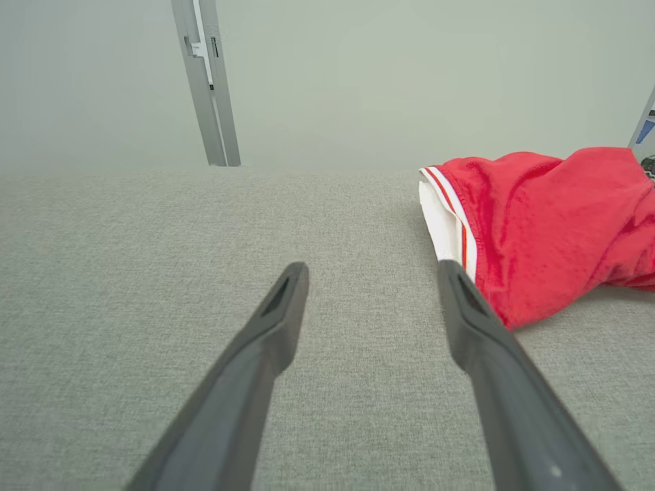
Between the spot at pixel column 621, row 329 and the spot at pixel column 33, row 185, the one that comes first in depth is the spot at pixel column 621, row 329.
In this image, the depth of the spot at pixel column 579, row 128 is roughly 74.1 centimetres.
Measured in 3D, the distance from the spot at pixel column 316, row 449 to the spot at pixel column 93, row 384 is 13.4 centimetres.
Measured from the camera, the spot at pixel column 316, row 449 is 17.4 centimetres away.
The picture puts the spot at pixel column 65, row 121 at a depth of 78.7 centimetres.
The spot at pixel column 618, row 18 has a depth from the camera of 61.4 centimetres.
